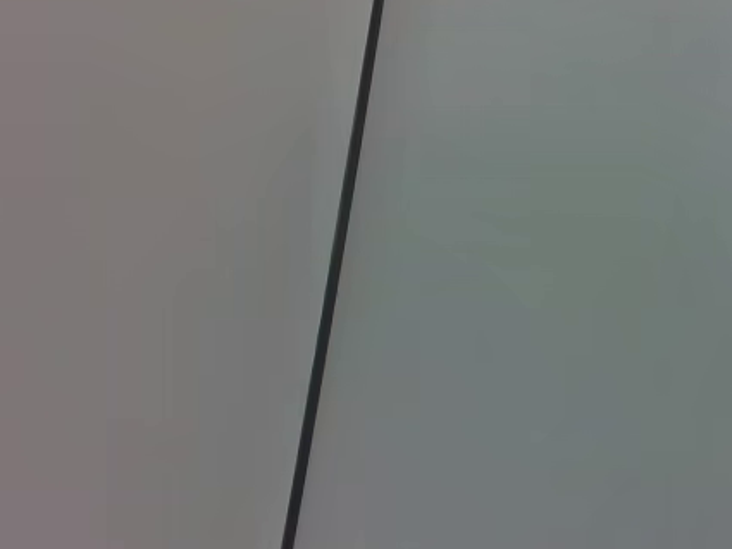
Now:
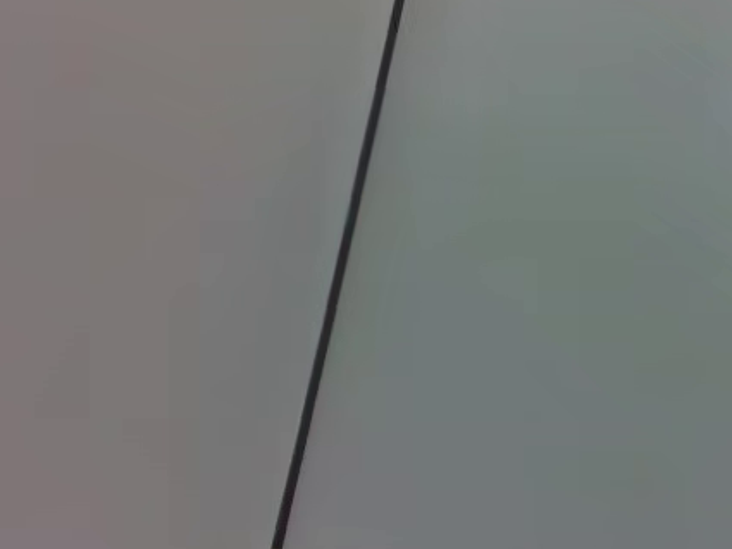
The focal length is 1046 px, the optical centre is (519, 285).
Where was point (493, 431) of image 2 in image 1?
[512, 462]
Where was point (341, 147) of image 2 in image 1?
[326, 151]
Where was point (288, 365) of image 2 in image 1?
[278, 402]
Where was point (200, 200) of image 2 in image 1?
[168, 220]
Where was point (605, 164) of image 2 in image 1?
[622, 157]
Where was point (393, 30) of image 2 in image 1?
[378, 17]
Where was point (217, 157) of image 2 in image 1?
[185, 170]
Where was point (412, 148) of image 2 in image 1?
[406, 150]
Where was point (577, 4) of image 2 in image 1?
out of view
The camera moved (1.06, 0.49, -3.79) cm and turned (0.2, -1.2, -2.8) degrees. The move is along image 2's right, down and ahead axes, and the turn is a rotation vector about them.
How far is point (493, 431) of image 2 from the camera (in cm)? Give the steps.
Match in image 1: (512, 462)
Lens distortion: small
With the camera's turn undone = (512, 462) rotated by (-0.2, 1.2, 2.8) degrees = (525, 466)
Disparity in y = 466 − 431 = 35 px
Pixels from centre = 466 − 285 = 181 px
Depth = (focal length × move down − pixels from centre × move ahead) / disparity = (1046 × 0.49 − 181 × (-3.79)) / 35 = (512.54 − (-685.99)) / 35 = 1198.53 / 35 = 34.2 cm
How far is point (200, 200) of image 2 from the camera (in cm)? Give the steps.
Match in image 1: (168, 220)
Lens distortion: small
With the camera's turn undone = (168, 220) rotated by (-0.2, 1.2, 2.8) degrees = (196, 208)
Disparity in y = 208 − 200 = 8 px, too small to triangulate
Estimated depth ≈ 29.5 cm
